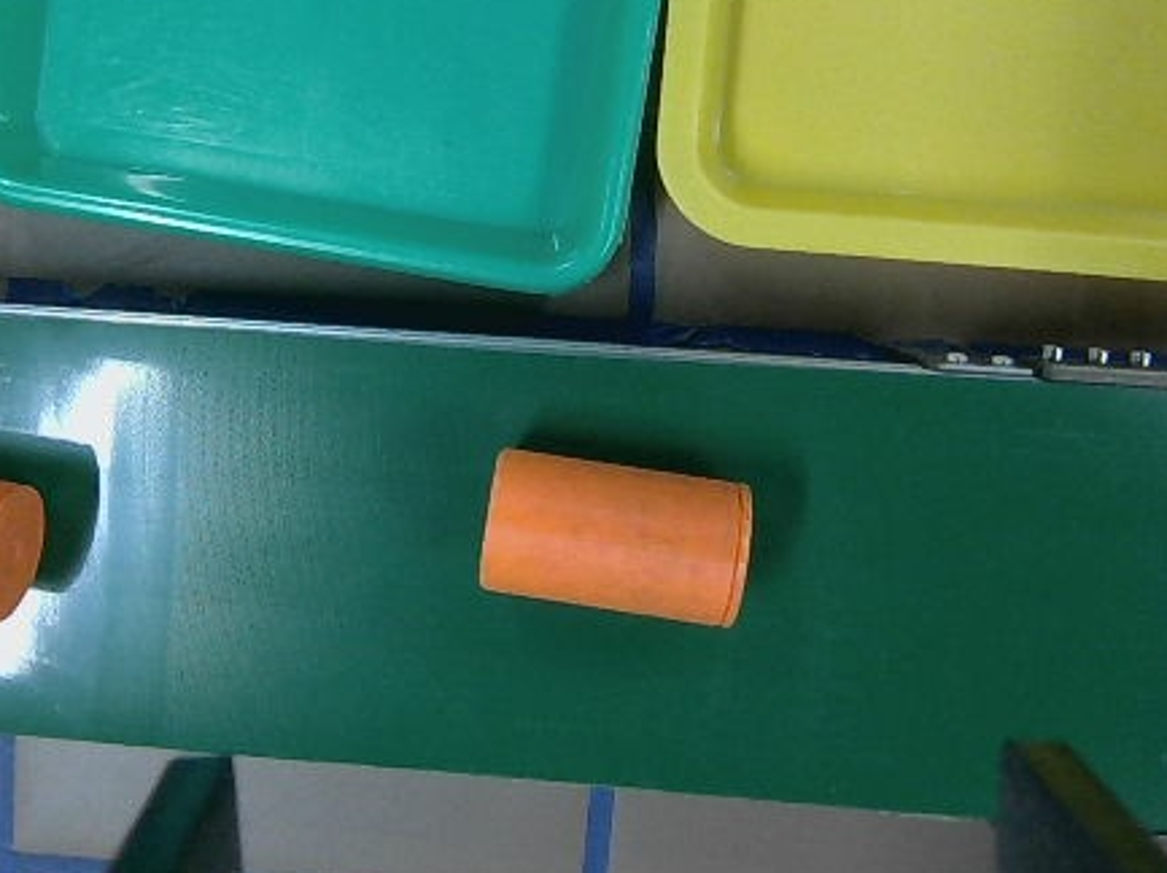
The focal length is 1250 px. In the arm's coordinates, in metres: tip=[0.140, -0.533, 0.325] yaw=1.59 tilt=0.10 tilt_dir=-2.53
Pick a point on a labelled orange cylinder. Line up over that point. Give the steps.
Labelled orange cylinder: at (594, 534)
Going straight down, the gripper lands at: (601, 484)
Offset right in the image: about -0.003 m
Offset up in the image: about -0.015 m
Image right, in the arm's axes = (cos(yaw), sin(yaw)) = (cos(1.59), sin(1.59)) = (-0.019, 1.000)
Image up, in the arm's axes = (-sin(yaw), cos(yaw)) = (-1.000, -0.019)
Move = offset right * image right + offset up * image up = -0.003 * (-0.019, 1.000) + (-0.015) * (-1.000, -0.019) = (0.015, -0.003) m
Target = tip + move = (0.140, -0.533) + (0.015, -0.003) = (0.155, -0.536) m
Length of the move = sqrt(0.015^2 + (-0.003)^2) = 0.015 m
Lined up already (within 0.02 m)? 0.015 < 0.02, so yes
